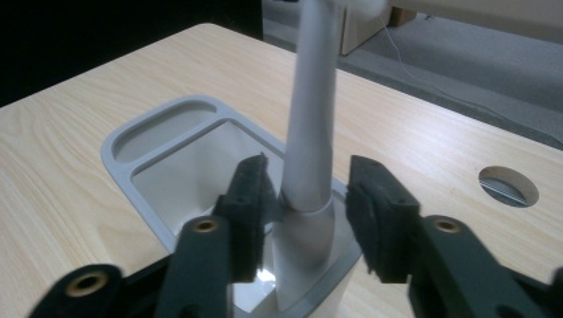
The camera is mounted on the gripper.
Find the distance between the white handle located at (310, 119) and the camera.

About 7.7 cm

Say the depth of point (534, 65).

About 155.2 cm

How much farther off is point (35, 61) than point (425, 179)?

About 36.5 cm

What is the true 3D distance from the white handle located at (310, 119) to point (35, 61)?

About 82.9 cm

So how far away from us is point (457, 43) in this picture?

About 173.7 cm

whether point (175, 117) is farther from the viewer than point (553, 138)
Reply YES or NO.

NO

